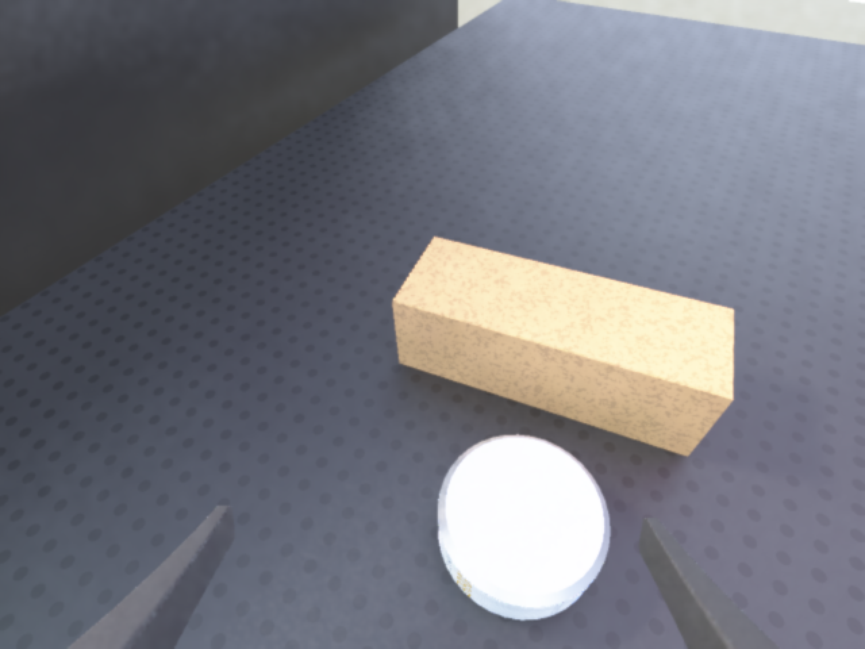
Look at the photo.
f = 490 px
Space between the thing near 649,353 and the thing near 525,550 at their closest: 3.9 cm
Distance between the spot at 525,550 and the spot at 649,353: 12.4 cm
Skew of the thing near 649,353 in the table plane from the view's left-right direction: 22°
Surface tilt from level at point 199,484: 0°
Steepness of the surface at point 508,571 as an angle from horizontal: 0°
